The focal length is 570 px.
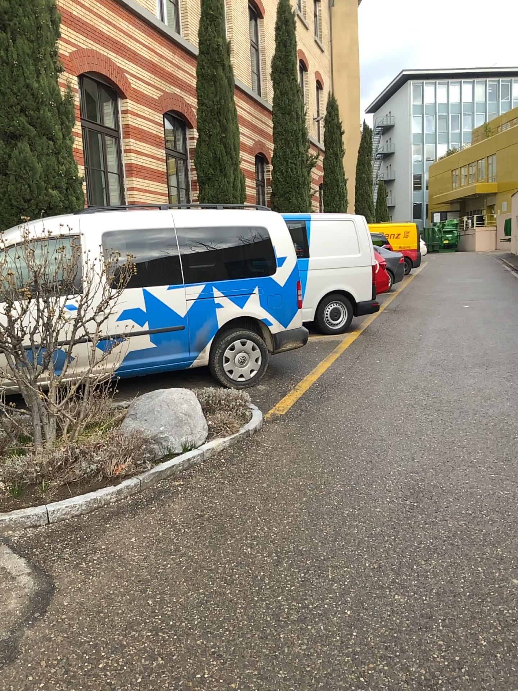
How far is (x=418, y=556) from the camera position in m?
2.77

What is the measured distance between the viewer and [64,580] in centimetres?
265

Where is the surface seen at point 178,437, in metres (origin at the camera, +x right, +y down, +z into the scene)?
(-0.55, 0.69, 3.96)

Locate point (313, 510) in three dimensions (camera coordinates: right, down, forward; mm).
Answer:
(314, 981, 3270)

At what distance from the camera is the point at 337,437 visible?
4.33 metres

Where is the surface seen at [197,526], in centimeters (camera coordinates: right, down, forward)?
(-33, 103, 313)

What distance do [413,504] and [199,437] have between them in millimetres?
1539

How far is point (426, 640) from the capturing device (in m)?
2.21

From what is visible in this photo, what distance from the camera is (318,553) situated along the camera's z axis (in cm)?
282

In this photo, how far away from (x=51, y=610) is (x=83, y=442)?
1308 mm

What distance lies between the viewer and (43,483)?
134 inches

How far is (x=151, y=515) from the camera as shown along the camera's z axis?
3.26 metres

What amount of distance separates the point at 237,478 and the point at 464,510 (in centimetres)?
139

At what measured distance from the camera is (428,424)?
442cm

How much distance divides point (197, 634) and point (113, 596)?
0.47 meters

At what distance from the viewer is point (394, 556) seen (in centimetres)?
278

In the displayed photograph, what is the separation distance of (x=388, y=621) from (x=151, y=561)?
45.3 inches
